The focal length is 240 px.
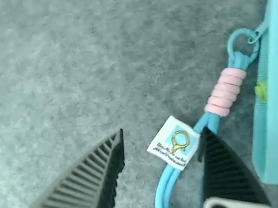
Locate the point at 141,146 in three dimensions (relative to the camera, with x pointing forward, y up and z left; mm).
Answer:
(170, -30, -2)

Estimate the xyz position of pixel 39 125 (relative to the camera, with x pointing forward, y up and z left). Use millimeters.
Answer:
(189, -16, 77)

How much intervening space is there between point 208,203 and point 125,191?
0.111 meters

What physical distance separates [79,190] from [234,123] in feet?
0.363

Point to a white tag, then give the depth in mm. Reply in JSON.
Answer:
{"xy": [174, 142], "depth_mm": 164}

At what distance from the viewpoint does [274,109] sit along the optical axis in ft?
0.442

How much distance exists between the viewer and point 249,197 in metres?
0.082

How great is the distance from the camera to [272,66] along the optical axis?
0.138 meters

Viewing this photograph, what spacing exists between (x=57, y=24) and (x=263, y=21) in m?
0.140

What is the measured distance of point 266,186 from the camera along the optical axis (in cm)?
15.2

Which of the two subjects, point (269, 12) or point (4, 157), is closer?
point (269, 12)

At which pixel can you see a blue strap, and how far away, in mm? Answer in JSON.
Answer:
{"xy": [162, 191], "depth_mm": 164}

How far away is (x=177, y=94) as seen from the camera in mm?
161

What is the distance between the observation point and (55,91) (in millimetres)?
183

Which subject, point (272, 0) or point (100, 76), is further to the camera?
point (100, 76)

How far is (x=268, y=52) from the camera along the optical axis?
0.142 m

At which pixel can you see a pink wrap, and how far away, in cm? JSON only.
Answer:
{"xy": [224, 91], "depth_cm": 15.1}

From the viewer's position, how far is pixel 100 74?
174 millimetres

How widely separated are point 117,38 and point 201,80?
0.065m
